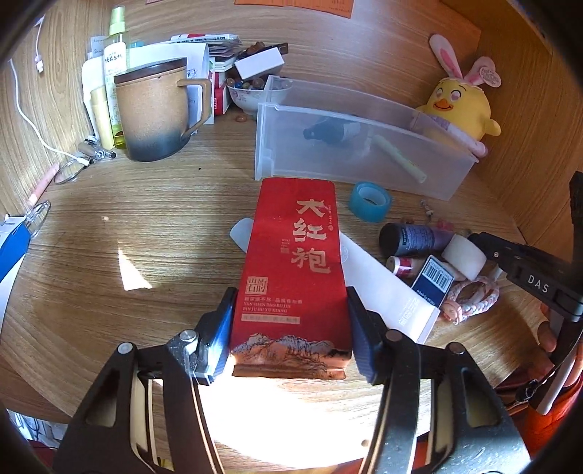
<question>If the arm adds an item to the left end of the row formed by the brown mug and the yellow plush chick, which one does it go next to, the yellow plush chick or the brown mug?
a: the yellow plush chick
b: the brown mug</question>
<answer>b</answer>
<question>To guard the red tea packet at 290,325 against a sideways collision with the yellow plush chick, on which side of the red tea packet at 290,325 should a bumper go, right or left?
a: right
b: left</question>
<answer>a</answer>
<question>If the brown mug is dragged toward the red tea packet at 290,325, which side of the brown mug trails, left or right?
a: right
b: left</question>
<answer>b</answer>
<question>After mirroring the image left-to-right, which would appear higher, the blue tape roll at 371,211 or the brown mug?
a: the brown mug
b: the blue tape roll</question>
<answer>a</answer>
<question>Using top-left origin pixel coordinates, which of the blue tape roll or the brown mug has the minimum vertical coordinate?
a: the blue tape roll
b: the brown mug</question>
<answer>b</answer>
